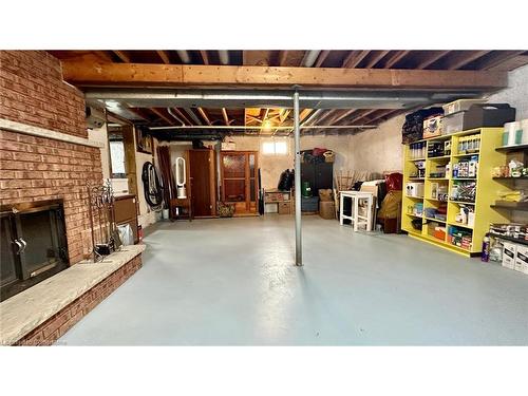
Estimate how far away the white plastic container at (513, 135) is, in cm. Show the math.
Endpoints: (511, 121), (511, 146)
Actual size ≈ 30.7 cm
Apparent size = 146 − 121 = 25 px
Focal length ≈ 220 px
Depth = focal length × actual size ÷ apparent size = 220 × 30.7 ÷ 25 = 270.2 cm
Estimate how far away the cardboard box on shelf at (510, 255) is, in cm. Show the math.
Endpoints: (510, 241), (508, 268)
Actual size ≈ 34.3 cm
Apparent size = √((510 − 508)² + (268 − 241)²) = 27 px
Depth = focal length × actual size ÷ apparent size = 220 × 34.3 ÷ 27 = 279.5 cm
